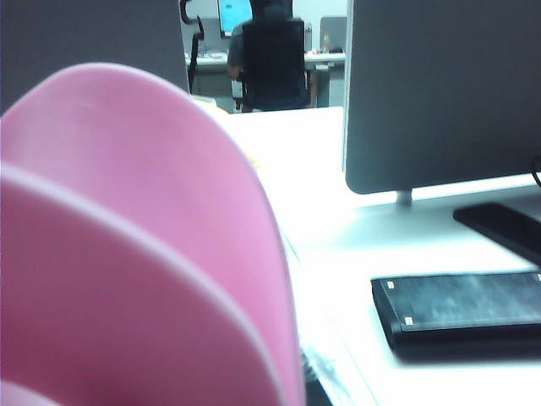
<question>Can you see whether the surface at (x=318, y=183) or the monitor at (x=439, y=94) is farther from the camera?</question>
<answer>The surface at (x=318, y=183).</answer>
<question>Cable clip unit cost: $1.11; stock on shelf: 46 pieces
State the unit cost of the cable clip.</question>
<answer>$1.11</answer>
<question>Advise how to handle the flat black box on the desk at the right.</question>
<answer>Grip it gently by its sides and lift it level, checking first for any attached cables.</answer>
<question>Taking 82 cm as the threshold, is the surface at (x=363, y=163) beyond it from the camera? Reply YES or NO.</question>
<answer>NO.</answer>
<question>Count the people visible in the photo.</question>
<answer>There is one person, seated in the background.</answer>
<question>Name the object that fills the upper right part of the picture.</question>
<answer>It is a dark computer monitor.</answer>
